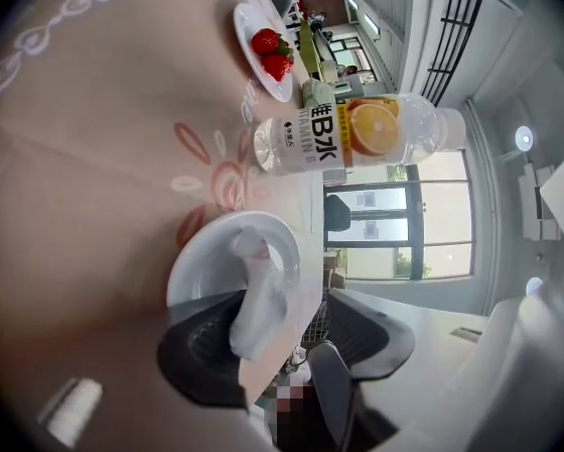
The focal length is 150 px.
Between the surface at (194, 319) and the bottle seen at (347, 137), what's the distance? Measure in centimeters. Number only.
15.3
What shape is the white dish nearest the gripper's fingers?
Round
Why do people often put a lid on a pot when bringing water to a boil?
A lid traps heat and steam, so the water boils faster.
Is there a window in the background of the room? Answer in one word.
Yes
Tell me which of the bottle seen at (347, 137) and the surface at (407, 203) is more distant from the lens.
surface at (407, 203)
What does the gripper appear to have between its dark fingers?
A white, elongated object
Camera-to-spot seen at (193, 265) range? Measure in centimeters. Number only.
7.5
